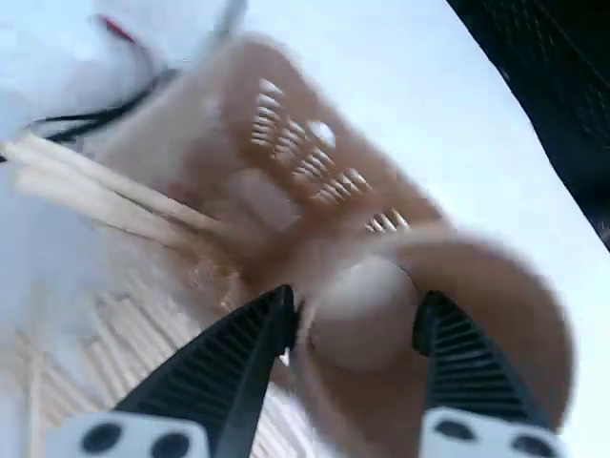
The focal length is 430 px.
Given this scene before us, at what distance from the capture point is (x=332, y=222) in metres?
0.283

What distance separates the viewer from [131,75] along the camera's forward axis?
0.286 m

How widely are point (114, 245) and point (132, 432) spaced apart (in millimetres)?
208

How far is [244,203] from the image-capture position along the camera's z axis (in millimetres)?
288

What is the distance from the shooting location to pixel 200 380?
9.0 centimetres

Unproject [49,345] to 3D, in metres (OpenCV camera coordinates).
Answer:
(-0.147, 0.064, 0.239)

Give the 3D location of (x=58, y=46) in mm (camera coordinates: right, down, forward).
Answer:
(-165, -118, 277)

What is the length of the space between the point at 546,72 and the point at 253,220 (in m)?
0.520

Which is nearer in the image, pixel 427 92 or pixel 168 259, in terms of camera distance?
pixel 168 259

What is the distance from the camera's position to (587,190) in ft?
2.156

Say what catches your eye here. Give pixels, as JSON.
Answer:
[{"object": "slotted brown basket", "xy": [287, 162]}, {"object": "brown paper cup", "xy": [367, 329]}]

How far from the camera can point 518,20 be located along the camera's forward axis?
0.581 meters

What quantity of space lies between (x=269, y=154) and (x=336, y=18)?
0.463 feet

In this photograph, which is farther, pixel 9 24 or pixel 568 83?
pixel 568 83

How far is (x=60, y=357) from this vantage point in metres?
0.239

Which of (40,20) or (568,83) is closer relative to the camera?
(40,20)

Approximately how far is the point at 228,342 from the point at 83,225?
19.5cm

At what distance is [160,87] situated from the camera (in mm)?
291
